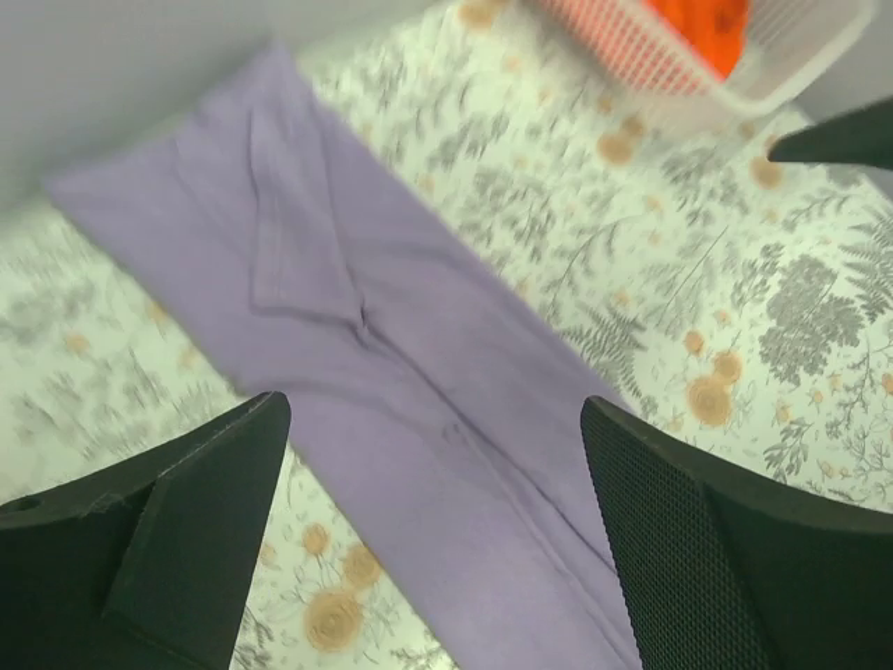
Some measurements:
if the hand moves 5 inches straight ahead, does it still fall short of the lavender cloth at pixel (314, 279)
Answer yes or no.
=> Yes
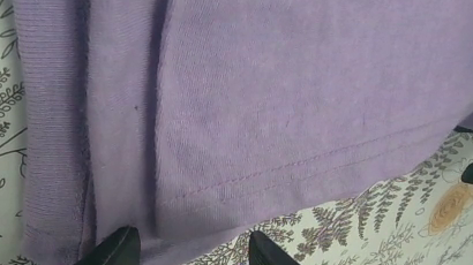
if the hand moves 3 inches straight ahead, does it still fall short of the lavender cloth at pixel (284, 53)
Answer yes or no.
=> No
